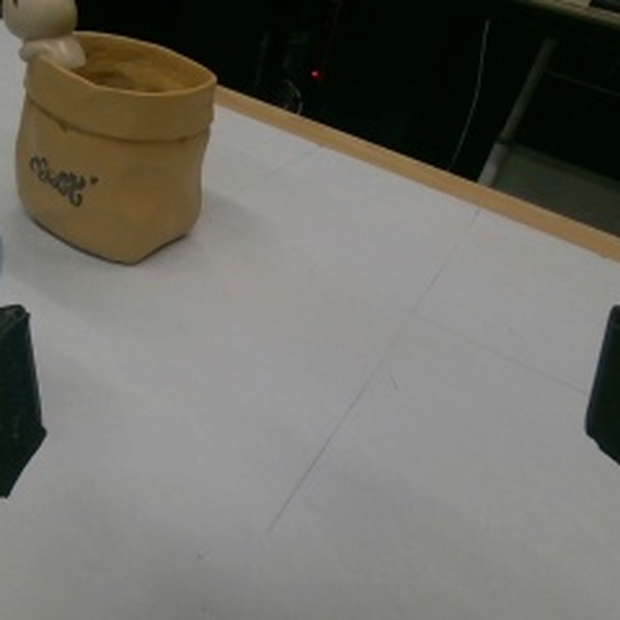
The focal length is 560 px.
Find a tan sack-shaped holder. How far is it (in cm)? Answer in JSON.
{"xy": [114, 122], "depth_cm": 21.1}
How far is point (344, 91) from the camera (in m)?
1.741
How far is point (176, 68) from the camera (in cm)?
25.2
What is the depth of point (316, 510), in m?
0.170
